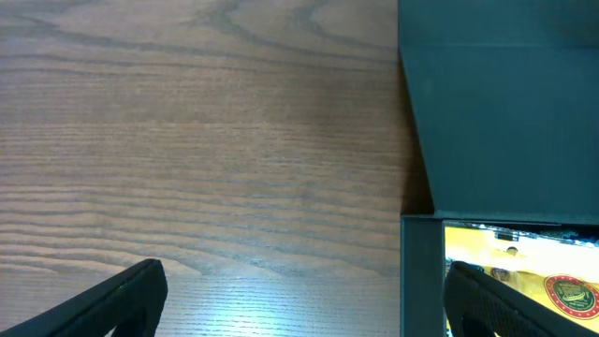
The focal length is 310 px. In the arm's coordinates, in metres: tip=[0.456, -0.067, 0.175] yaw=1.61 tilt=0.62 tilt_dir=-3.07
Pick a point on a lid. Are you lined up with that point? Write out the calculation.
Lid: at (500, 56)
Going straight down, the gripper lands at: (304, 238)
Gap right in the image ≈ 0.181 m
Gap up in the image ≈ 0.166 m
Image right, in the arm's axes = (cos(yaw), sin(yaw)) = (cos(1.61), sin(1.61)) = (-0.039, 0.999)
Image up, in the arm's axes = (-sin(yaw), cos(yaw)) = (-0.999, -0.039)
Move = gap right × image right + gap up × image up = 0.181 × (-0.039, 0.999) + 0.166 × (-0.999, -0.039) = (-0.173, 0.174) m
New position = tip + move = (0.456, -0.067) + (-0.173, 0.174) = (0.283, 0.107) m
Distance to move = √((-0.173)² + 0.174²) = 0.245 m
Lined up (within 0.02 m)? 0.245 ≥ 0.02, so no
